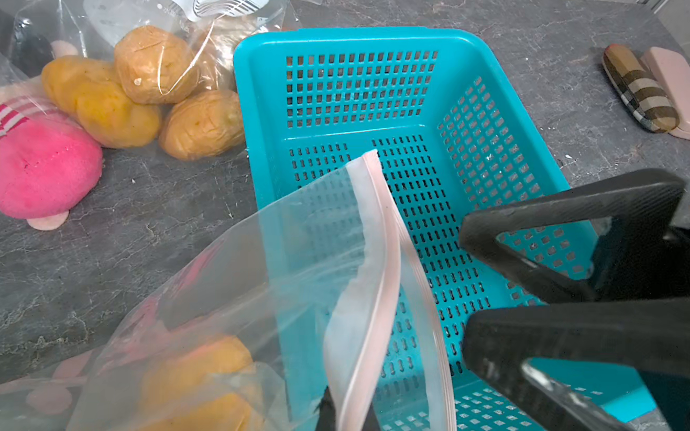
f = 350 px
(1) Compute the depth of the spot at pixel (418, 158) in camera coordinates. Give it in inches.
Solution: Roughly 16.5 in
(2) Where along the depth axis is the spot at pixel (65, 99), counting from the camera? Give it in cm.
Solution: Roughly 28.5 cm
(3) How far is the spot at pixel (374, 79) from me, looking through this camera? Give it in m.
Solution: Roughly 0.377 m
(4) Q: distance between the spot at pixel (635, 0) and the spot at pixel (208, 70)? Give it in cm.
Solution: Roughly 90.0 cm
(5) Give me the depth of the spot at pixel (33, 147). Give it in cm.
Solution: Roughly 27.9 cm
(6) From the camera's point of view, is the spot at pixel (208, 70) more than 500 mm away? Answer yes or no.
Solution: No
